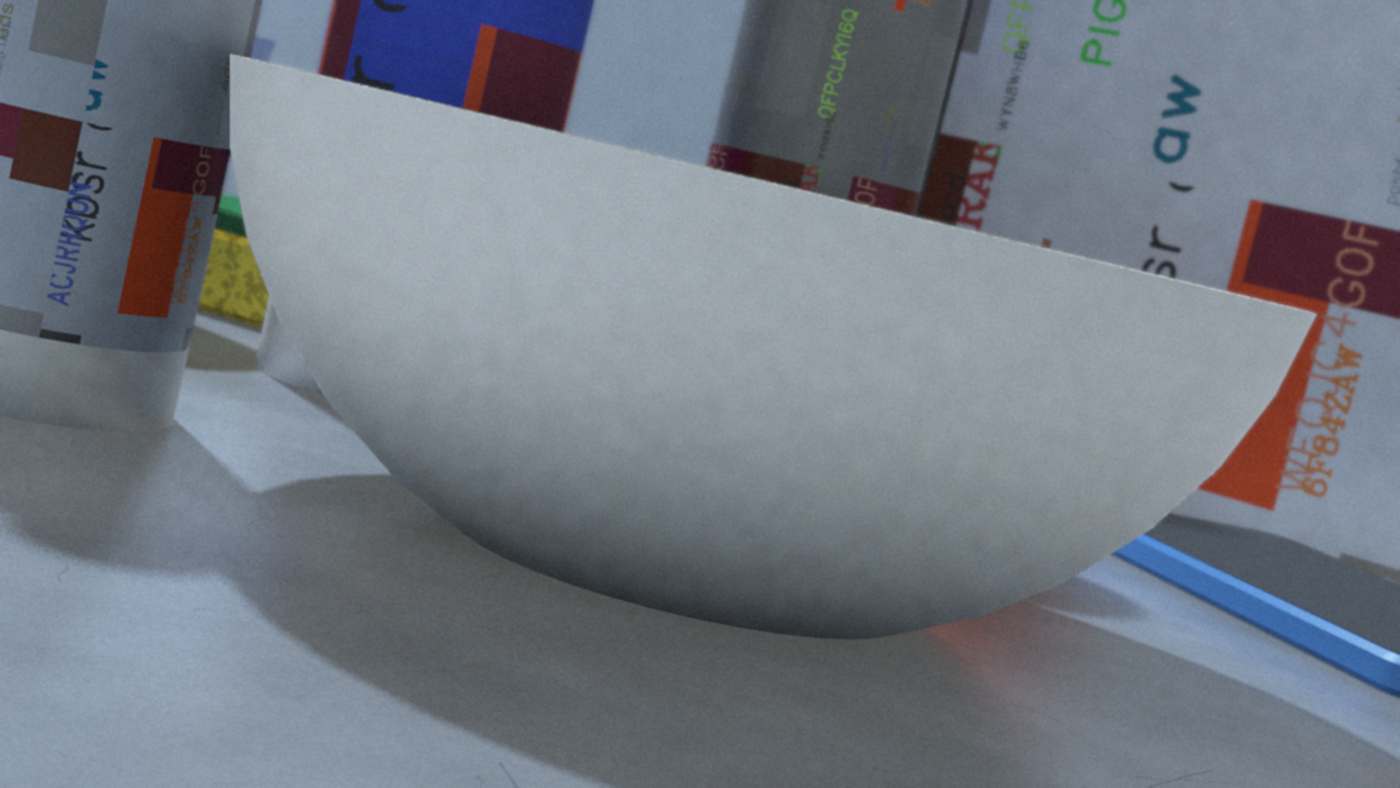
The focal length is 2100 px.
Find the real distance, not the image one, between the point at column 677, row 388 and the bowl @ column 729, row 366. -> Going straight from the point at column 677, row 388 to the bowl @ column 729, row 366 covers 8 millimeters.
The point at column 416, row 130 or the point at column 152, row 326: which one is farther away from the camera? -> Seen from the camera, of the point at column 416, row 130 and the point at column 152, row 326 the further one is the point at column 152, row 326.
What's the straight distance from the point at column 347, row 72 over to the point at column 339, row 105? -> The segment joining the point at column 347, row 72 and the point at column 339, row 105 has a length of 181 millimeters.
Distance of the point at column 339, row 368 relative to the point at column 416, row 130? -> The actual distance between the point at column 416, row 130 and the point at column 339, row 368 is close to 51 millimeters.
What is the Euclidean distance between the point at column 152, row 326 and the point at column 263, row 230? -> The 3D distance between the point at column 152, row 326 and the point at column 263, row 230 comes to 57 millimeters.
